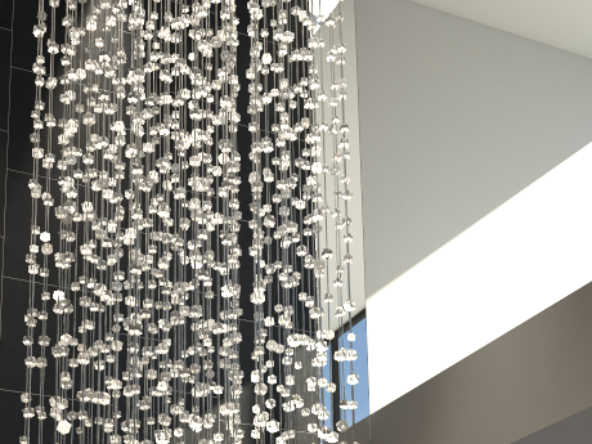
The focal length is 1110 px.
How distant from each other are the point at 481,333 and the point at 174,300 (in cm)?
266

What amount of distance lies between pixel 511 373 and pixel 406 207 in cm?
188

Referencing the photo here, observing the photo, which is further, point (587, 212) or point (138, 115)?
point (587, 212)

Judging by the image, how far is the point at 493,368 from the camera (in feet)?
16.4

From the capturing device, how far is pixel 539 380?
4701 millimetres

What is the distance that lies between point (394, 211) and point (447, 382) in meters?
1.48

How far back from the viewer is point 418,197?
6678 millimetres

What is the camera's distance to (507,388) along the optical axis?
4881mm

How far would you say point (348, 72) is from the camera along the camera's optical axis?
6.83 metres

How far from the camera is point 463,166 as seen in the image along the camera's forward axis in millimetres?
6943

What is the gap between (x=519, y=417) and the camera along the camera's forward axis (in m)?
4.76

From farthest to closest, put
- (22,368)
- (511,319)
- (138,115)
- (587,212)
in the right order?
(587,212), (511,319), (22,368), (138,115)

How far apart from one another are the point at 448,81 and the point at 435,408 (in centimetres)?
248

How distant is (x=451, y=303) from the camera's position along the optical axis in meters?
6.45

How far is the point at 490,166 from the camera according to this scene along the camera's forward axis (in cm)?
705

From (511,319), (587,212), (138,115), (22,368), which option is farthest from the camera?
(587,212)

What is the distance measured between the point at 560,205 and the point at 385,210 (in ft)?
4.21

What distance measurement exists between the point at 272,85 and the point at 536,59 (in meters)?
1.96

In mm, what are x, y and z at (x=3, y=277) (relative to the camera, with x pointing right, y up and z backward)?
(-1363, -241, -5255)

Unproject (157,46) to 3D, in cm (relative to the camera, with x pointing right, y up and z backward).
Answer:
(-63, 75, -536)

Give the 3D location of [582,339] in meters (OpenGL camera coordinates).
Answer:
(1.13, -0.46, -4.54)

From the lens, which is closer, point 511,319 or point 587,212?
point 511,319
